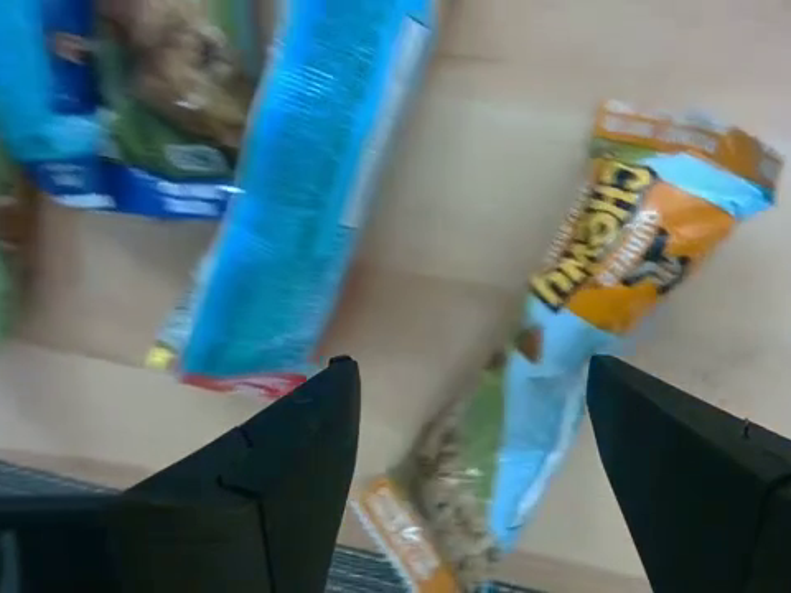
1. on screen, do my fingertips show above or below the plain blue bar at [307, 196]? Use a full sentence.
The fingertips appear below the plain blue bar at [307, 196] in the photo.
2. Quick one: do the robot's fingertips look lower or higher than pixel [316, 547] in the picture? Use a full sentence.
In the picture, the robot's fingertips appear higher than pixel [316, 547].
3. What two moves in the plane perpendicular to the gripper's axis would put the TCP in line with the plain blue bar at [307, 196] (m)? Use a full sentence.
To center the plain blue bar at [307, 196] on the tool axis, the gripper moves 0.038 m to the left and 0.034 m up.
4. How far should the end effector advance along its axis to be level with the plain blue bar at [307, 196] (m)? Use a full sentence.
Ignoring sideways offset, the plain blue bar at [307, 196] is ahead of the fingertips along the gripper's axis by 0.022 m.
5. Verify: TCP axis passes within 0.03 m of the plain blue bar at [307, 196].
No
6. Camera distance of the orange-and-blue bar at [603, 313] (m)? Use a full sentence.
The orange-and-blue bar at [603, 313] has a depth from the camera of 0.106 m.
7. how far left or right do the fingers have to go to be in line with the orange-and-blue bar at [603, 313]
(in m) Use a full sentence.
The lateral move that lines the hand up with the orange-and-blue bar at [603, 313] is 0.023 m to the right.
